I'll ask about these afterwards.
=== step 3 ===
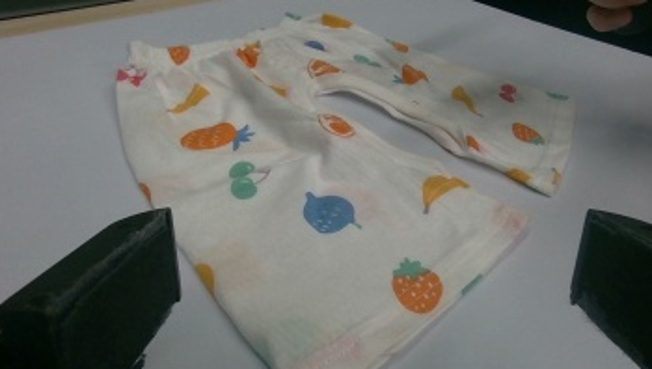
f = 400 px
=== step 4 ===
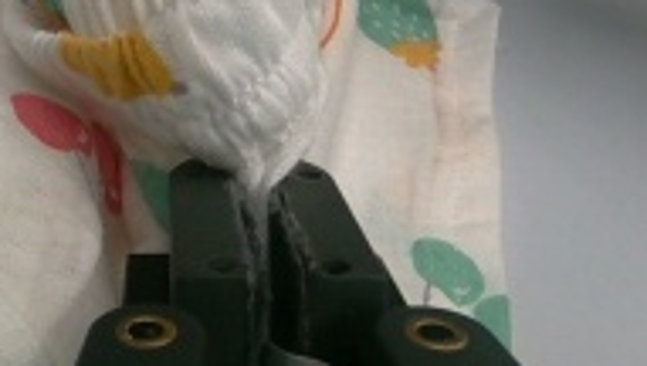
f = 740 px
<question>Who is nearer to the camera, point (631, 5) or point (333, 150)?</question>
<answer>point (333, 150)</answer>
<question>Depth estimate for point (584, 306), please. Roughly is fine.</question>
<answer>around 17 cm</answer>
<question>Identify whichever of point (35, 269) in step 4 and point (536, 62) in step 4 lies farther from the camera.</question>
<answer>point (536, 62) in step 4</answer>
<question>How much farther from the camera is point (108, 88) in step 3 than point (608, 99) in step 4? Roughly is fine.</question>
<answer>6 cm</answer>
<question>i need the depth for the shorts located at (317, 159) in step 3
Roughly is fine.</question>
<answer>around 24 cm</answer>
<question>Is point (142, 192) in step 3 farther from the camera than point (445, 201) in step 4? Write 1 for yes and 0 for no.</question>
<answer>1</answer>
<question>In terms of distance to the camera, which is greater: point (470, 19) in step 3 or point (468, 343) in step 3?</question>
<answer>point (470, 19) in step 3</answer>
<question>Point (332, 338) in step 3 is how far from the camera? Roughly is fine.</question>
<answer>around 16 cm</answer>
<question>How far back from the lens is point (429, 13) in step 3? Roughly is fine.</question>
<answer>around 50 cm</answer>
